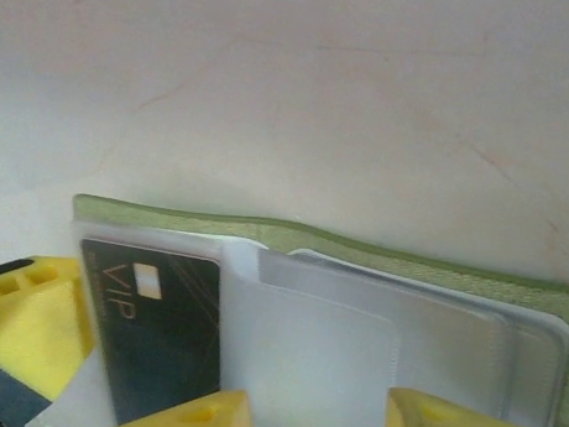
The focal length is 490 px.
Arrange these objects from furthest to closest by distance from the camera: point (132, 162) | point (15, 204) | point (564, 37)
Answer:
point (15, 204), point (132, 162), point (564, 37)

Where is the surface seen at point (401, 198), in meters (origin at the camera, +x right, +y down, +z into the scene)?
(0.026, -0.003, 0.106)

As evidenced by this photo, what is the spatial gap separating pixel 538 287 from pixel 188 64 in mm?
108

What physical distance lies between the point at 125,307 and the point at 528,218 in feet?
0.401

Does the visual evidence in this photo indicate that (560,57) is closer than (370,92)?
Yes

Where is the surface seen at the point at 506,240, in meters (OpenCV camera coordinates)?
(0.044, 0.005, 0.093)

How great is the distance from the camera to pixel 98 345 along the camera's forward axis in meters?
0.173

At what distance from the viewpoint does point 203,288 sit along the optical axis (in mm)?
138

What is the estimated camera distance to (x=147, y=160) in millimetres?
167

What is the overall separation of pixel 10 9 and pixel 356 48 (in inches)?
6.52

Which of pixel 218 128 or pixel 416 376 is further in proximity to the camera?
pixel 218 128

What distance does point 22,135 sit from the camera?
0.746 ft

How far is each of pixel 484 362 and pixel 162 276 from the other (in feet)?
0.299

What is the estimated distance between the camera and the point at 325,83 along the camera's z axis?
11.2 centimetres

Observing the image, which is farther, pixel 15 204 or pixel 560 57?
pixel 15 204

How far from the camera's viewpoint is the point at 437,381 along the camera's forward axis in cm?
10.6

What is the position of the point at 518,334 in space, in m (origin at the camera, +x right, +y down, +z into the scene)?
(0.046, 0.024, 0.092)

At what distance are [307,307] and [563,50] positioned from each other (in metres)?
0.080

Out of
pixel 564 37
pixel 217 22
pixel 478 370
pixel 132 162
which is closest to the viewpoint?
pixel 564 37

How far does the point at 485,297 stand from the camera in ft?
0.320

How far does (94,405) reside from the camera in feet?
0.843

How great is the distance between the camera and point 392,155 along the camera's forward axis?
4.14 inches

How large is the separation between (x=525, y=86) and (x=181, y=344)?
0.117 meters
